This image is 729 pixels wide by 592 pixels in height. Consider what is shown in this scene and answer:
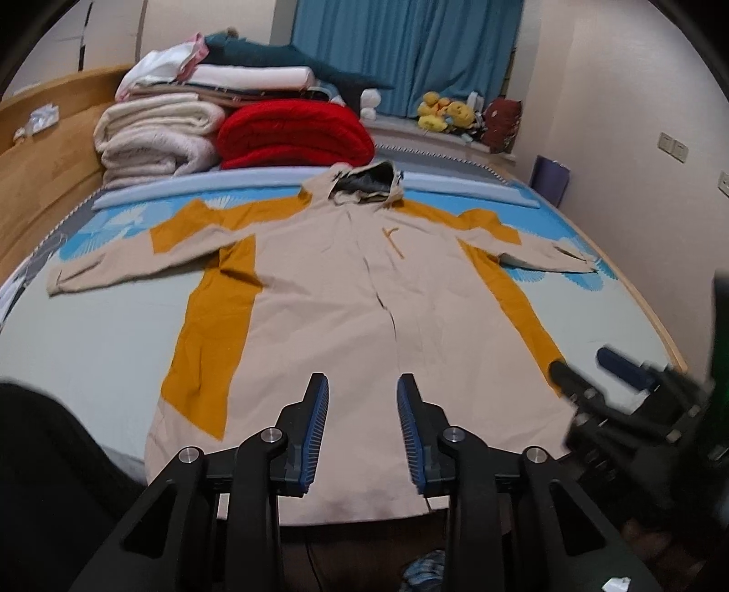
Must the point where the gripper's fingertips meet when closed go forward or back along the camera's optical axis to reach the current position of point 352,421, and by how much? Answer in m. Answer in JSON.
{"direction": "forward", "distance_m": 0.155}

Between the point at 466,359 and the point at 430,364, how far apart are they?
0.06 meters

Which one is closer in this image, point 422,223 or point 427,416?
point 427,416

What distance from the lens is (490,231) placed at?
66.4 centimetres

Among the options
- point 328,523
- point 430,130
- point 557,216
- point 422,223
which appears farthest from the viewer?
point 430,130

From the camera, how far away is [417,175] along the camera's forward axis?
0.91 meters

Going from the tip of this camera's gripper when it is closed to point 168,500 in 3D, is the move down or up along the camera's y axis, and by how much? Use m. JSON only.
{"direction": "down", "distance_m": 0.019}

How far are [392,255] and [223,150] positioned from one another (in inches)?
28.83

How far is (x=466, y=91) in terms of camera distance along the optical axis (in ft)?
4.78

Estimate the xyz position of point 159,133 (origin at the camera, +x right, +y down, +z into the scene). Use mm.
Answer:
(-704, -605, 636)

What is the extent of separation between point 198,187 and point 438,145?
1.19 meters

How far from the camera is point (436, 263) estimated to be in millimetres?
525

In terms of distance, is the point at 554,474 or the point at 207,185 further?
the point at 207,185

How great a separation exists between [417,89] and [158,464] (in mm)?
2189

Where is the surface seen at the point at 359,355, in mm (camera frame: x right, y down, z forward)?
(-4, 58, 338)

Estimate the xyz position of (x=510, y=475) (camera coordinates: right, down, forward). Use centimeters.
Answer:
(4.3, 4.9, 6.3)

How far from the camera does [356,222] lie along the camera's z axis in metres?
0.61

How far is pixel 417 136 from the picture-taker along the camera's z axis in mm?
1243

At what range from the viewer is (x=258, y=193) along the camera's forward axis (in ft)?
2.38

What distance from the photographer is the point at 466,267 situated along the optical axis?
1.764ft

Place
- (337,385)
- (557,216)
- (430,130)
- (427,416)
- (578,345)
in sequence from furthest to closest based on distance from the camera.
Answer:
(430,130)
(557,216)
(578,345)
(337,385)
(427,416)

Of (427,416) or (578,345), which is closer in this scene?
(427,416)

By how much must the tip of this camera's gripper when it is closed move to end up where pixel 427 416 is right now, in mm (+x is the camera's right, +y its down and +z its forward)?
(23, 3, -40)

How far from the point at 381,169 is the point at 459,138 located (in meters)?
0.91

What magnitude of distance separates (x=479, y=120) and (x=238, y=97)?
4.185ft

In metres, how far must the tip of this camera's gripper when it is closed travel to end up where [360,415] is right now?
0.18

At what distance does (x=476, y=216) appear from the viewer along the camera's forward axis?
2.269 ft
